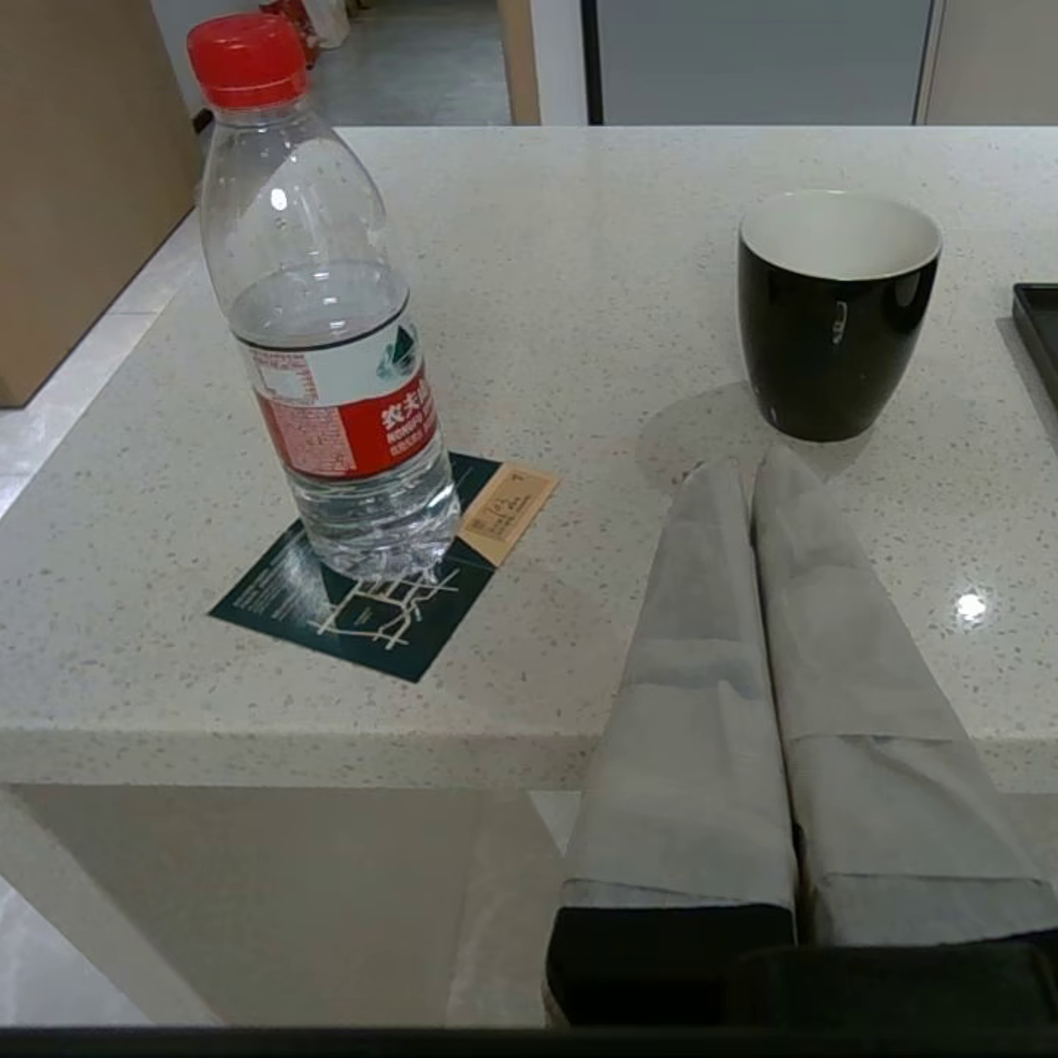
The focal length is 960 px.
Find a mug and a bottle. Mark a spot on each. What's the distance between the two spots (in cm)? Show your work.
Mug: pixel (838, 247), depth: about 46.9 cm
Bottle: pixel (309, 281), depth: about 30.7 cm
Difference across the image: about 20.9 cm
Depth difference = 46.9 - 30.7 = 16.2 cm
Distance = sqrt(difference across the image^2 + depth difference^2) = sqrt(20.9^2 + 16.2^2) = 26.4 cm
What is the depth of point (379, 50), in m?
3.376
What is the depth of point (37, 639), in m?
0.377
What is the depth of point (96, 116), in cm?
201.3
